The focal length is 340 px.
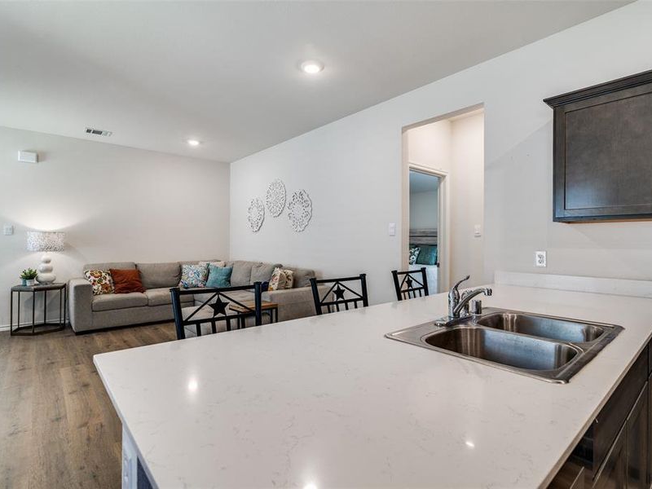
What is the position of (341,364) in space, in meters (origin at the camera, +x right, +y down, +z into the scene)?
(0.04, 0.33, 0.95)

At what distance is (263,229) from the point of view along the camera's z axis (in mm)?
5423

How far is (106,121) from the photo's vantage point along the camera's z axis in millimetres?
4124

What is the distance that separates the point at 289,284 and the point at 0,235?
3769 mm

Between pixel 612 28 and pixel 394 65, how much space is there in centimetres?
137

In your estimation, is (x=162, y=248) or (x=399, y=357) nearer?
(x=399, y=357)

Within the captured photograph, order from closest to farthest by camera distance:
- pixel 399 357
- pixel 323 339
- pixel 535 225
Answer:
pixel 399 357, pixel 323 339, pixel 535 225

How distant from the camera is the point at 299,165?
464cm

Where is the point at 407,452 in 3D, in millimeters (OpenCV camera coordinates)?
(132, 335, 554)

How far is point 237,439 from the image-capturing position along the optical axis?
592 mm

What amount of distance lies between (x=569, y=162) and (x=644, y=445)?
1.47m

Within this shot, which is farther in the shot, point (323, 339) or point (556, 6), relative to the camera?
point (556, 6)

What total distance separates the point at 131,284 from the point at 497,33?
512cm

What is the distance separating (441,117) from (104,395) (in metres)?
3.52

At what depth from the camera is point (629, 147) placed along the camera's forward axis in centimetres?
182

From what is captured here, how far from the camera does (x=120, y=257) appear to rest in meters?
5.32

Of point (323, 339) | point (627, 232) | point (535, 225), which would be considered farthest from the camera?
point (535, 225)

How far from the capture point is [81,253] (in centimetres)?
498

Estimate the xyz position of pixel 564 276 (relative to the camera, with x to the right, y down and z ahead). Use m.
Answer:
(1.57, 0.21, 2.26)

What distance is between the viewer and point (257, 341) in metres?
1.18

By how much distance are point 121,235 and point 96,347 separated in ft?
6.90

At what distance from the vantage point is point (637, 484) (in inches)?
47.5

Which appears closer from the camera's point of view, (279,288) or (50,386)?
(50,386)
